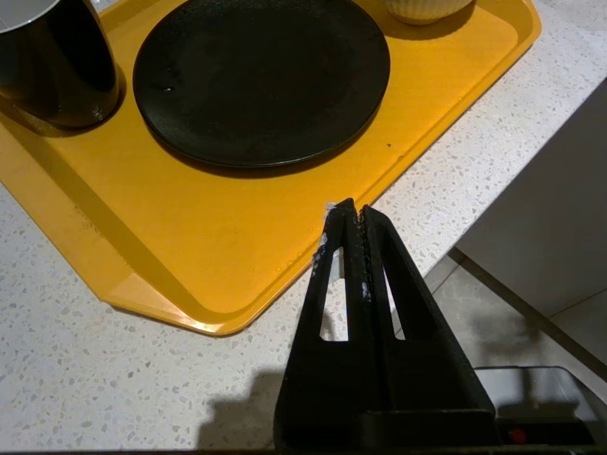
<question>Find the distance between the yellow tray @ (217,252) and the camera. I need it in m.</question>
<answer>Estimated at 0.292 m.</answer>
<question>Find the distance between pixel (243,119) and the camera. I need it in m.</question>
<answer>Estimated at 0.327 m.</answer>
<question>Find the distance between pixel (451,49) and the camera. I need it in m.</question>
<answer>Estimated at 0.365 m.</answer>
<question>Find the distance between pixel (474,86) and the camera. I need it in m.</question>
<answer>Estimated at 0.344 m.</answer>
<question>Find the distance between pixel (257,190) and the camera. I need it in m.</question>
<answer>Estimated at 0.311 m.</answer>
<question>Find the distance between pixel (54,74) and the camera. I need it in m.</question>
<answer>Estimated at 0.287 m.</answer>
